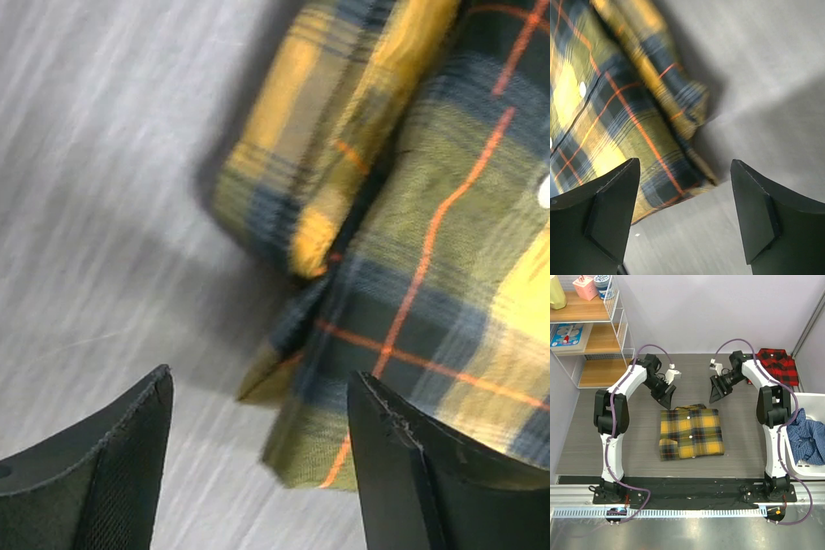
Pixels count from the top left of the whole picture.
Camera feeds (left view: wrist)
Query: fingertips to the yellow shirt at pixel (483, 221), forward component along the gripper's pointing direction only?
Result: 48 mm from the fingertips.
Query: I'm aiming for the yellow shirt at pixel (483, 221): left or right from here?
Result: Right, judging by the image.
